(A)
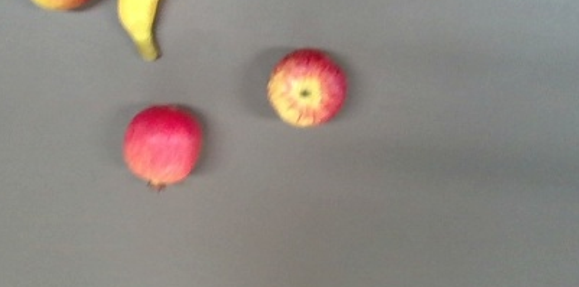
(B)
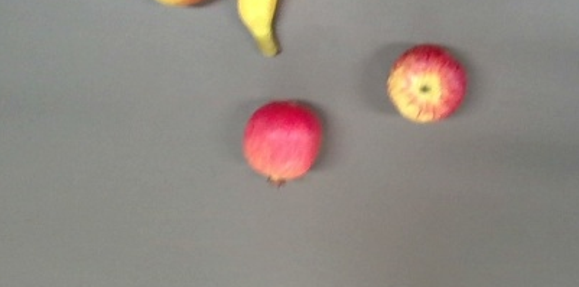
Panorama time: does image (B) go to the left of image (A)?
yes

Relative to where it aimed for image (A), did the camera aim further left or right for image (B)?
left

